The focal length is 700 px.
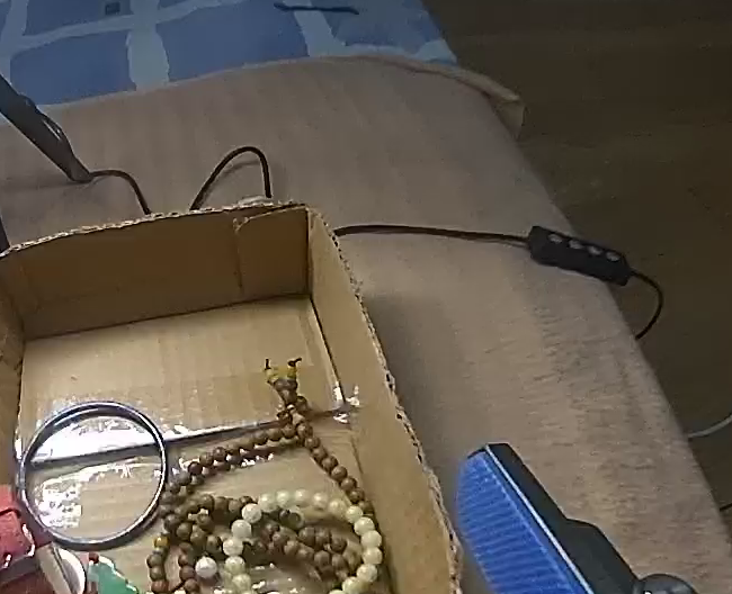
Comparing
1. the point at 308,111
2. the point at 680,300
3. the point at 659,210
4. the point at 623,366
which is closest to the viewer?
the point at 623,366

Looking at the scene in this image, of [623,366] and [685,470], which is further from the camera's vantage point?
[623,366]

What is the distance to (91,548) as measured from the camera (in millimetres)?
266

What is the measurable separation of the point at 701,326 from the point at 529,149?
1.234ft

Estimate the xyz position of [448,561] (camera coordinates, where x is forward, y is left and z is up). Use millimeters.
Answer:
(217, -30, -86)

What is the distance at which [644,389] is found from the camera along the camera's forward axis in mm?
352

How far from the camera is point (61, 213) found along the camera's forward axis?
411 mm

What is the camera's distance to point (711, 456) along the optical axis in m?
0.681

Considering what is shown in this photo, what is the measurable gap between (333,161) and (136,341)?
0.597 feet

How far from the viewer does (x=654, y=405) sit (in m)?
0.345

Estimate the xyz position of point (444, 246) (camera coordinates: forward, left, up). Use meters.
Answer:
(0.401, -0.046, 0.028)

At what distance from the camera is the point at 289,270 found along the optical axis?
35.1 cm

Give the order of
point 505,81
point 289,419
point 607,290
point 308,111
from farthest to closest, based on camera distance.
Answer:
point 505,81 → point 308,111 → point 607,290 → point 289,419

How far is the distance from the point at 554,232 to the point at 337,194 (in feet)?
0.446

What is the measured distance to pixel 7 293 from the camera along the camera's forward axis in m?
0.309

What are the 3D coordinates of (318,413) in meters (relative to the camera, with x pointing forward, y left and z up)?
(0.318, 0.021, -0.054)

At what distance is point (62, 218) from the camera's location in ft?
1.335

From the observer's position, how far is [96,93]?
520 mm

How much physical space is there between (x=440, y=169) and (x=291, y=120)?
113mm

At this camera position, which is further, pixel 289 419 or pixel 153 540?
pixel 289 419

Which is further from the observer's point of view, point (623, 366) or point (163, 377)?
point (623, 366)

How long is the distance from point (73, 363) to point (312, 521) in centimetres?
14.6

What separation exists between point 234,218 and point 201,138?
0.162 metres
